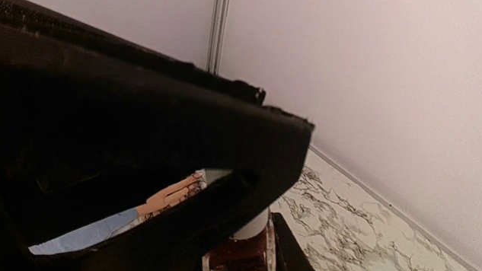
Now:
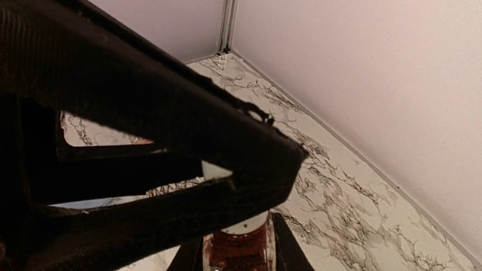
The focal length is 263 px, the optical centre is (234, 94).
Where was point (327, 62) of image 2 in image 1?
[316, 89]
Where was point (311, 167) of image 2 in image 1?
[305, 192]
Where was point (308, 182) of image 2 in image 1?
[303, 207]
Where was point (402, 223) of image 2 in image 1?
[397, 239]
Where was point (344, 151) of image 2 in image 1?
[336, 175]
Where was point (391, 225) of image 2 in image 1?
[386, 242]
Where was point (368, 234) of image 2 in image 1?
[364, 253]
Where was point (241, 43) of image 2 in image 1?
[229, 67]
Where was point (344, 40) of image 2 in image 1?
[332, 67]
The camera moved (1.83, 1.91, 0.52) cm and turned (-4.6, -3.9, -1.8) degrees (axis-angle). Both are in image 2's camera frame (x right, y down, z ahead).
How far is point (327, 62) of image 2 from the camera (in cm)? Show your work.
In image 1: (316, 89)
Lens distortion: too large to triangulate
Estimated depth ≈ 57.1 cm
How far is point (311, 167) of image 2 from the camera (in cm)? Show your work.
In image 1: (305, 192)
Lens distortion: too large to triangulate
Estimated depth ≈ 49.4 cm
